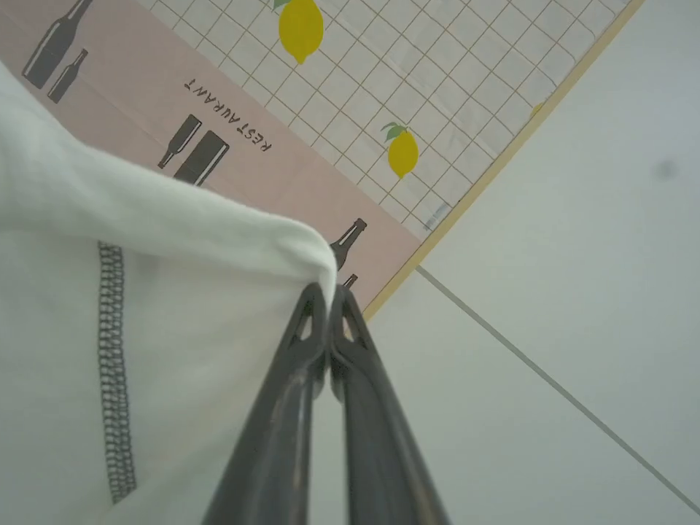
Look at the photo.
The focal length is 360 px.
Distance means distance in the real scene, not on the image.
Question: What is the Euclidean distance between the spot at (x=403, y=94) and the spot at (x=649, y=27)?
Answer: Looks like 48.9 cm.

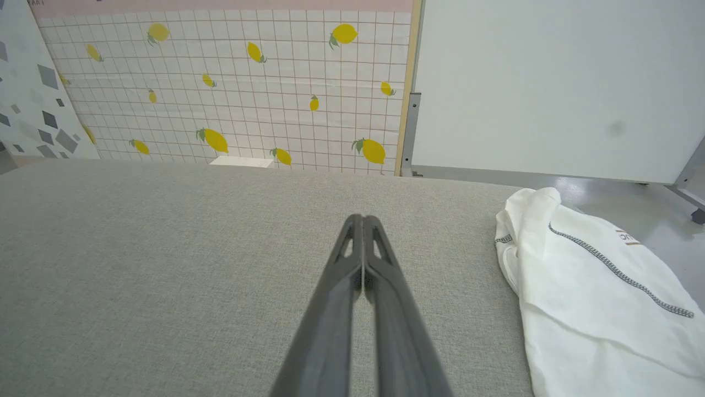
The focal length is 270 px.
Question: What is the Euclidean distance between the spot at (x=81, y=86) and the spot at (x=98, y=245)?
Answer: Looks like 109.7 cm.

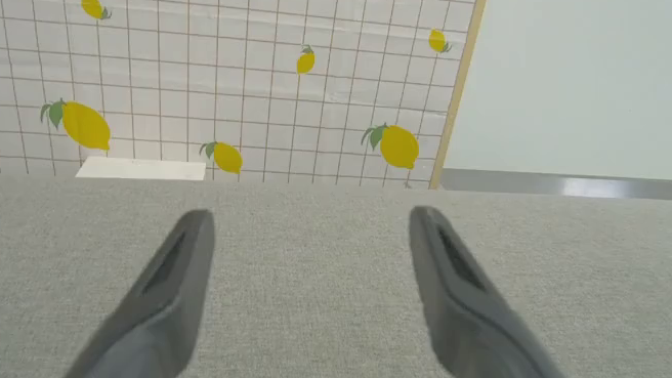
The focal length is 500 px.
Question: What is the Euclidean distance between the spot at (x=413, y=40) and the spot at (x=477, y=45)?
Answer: Looks like 24.3 cm.

